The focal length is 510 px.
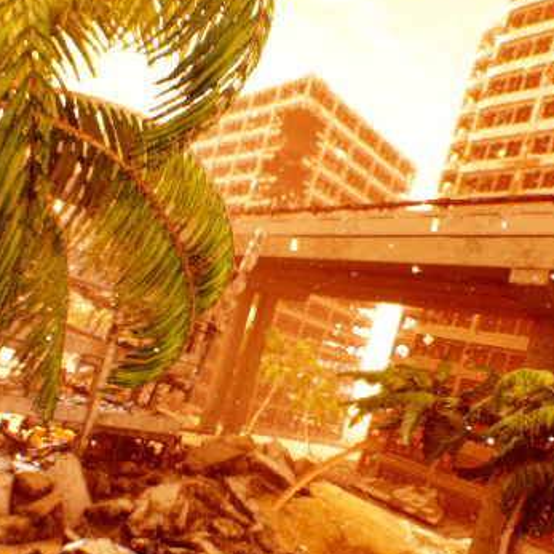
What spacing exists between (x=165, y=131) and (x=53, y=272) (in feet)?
11.4

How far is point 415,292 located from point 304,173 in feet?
118

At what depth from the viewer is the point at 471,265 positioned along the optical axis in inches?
1084

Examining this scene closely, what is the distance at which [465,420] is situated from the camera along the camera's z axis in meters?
19.1

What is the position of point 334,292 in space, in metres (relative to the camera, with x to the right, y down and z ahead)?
(4.76, 1.65, 45.62)

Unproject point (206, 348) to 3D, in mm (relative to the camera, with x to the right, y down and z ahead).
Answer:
(-3822, 3890, 26730)

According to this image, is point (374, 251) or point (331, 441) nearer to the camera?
point (374, 251)

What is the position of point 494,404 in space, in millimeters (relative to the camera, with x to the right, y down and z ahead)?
(7731, 4713, 18909)

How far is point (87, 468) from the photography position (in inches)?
842

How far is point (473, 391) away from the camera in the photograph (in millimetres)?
22410

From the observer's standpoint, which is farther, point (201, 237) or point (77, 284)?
point (77, 284)

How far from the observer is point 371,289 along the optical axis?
39.9 m

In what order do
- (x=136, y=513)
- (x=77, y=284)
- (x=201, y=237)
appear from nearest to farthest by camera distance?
(x=201, y=237), (x=136, y=513), (x=77, y=284)

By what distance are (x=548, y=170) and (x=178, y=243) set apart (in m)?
46.8

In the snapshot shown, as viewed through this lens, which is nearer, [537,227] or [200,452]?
[537,227]

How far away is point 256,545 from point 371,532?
12.8 metres

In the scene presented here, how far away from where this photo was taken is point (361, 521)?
100ft

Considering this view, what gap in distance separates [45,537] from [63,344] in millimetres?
14277

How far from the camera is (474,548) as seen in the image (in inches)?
1016

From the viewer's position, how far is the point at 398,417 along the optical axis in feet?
74.2

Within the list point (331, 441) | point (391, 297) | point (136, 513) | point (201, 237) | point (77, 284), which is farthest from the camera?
point (331, 441)

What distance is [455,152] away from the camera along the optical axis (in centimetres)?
5904

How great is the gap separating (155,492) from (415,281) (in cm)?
2114
